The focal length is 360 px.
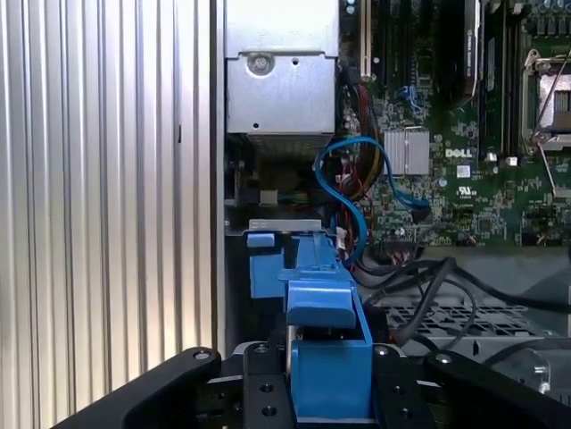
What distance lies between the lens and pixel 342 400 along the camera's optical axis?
0.103 m

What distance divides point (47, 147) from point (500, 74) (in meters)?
0.453

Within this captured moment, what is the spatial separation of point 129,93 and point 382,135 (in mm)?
260

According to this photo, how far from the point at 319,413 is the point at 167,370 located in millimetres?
46

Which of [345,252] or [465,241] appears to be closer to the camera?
[345,252]

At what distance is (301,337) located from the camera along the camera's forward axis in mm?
113

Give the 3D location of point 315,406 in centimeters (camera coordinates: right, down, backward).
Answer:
(0.9, 5.5, -10.3)

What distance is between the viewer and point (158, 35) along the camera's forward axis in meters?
0.361

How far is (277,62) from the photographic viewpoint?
202mm

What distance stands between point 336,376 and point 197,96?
0.328 metres

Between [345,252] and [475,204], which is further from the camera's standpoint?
[475,204]

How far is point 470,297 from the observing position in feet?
1.151

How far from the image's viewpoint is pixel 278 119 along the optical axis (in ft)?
0.670

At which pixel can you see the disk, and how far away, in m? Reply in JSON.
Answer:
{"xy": [323, 358], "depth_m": 0.105}

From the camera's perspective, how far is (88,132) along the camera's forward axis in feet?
1.184

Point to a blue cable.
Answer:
[322,171]

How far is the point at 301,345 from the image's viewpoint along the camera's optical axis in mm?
107

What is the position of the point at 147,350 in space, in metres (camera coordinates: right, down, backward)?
(-0.144, 0.138, -0.368)

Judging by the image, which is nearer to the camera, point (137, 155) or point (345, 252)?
point (345, 252)
